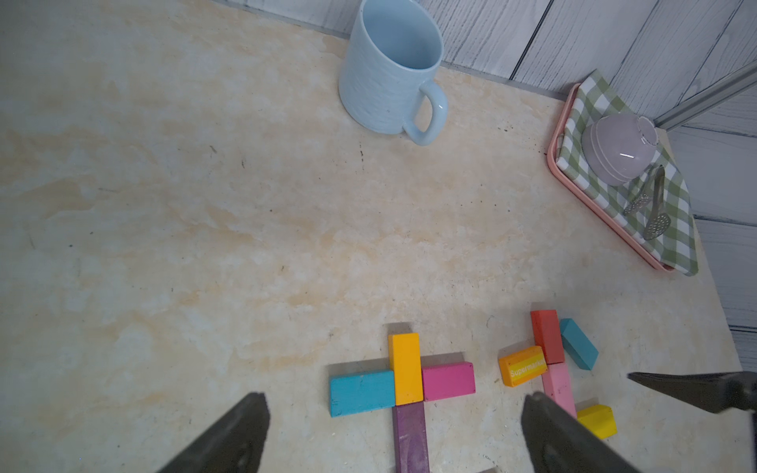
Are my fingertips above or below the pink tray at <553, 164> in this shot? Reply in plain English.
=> The fingertips appear below the pink tray at <553, 164> in the shot.
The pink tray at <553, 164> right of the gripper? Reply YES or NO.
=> YES
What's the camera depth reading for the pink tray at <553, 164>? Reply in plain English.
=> From the viewpoint of this photo, the pink tray at <553, 164> is 40.8 cm away.
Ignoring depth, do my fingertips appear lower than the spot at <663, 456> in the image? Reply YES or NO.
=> NO.
